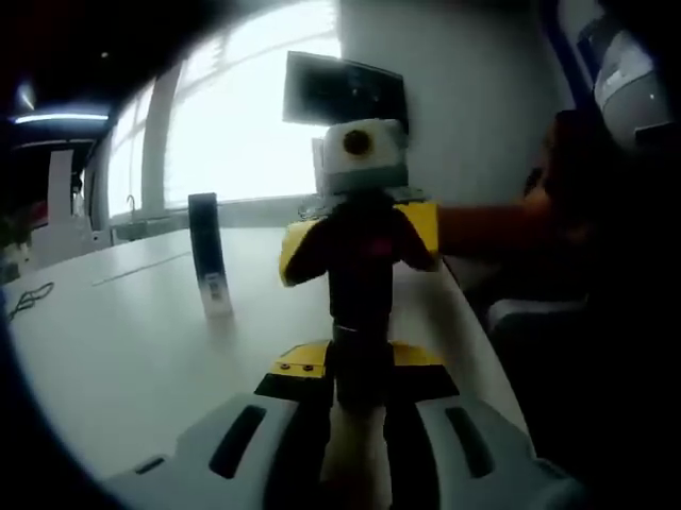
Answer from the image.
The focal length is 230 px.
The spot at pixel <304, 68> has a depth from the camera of 0.73 metres.
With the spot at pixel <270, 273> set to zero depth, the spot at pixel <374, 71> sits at 0.53 metres.
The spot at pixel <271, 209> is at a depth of 1.26 metres.
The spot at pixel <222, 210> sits 1.32 metres from the camera.
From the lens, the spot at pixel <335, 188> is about 0.19 metres away.
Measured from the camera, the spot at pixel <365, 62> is 0.96 metres away.
